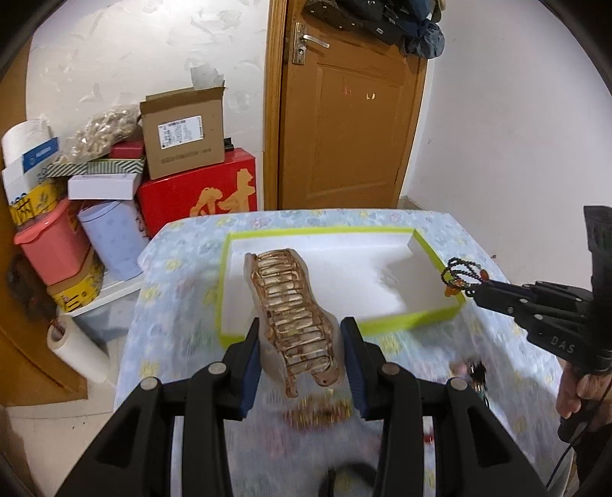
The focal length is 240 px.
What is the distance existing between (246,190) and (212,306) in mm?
585

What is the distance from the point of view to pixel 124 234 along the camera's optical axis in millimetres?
511

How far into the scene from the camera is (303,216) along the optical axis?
0.388 m

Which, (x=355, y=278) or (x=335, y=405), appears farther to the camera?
(x=355, y=278)

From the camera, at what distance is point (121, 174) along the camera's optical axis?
445 mm

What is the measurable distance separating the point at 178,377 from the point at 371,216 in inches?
14.88

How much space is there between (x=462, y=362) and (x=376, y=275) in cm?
15.6

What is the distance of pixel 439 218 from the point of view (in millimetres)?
431

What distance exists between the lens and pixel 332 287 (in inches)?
10.85

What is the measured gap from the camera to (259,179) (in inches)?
35.71

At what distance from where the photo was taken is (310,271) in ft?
0.963

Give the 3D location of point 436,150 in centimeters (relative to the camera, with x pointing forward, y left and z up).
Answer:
(109.3, -77.9, 64.8)

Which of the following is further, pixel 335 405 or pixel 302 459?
pixel 335 405

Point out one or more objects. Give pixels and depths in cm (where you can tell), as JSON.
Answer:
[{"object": "wooden door", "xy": [344, 115], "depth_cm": 85.6}, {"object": "white box", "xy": [405, 324], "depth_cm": 21.9}, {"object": "pink bucket", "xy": [53, 244]}, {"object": "paper roll", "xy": [77, 351]}]

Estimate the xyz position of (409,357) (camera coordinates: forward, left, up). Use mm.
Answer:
(208, -109, -98)

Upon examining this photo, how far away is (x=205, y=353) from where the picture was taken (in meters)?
0.199

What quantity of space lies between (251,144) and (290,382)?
0.881 meters

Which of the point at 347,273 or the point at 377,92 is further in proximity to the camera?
the point at 377,92
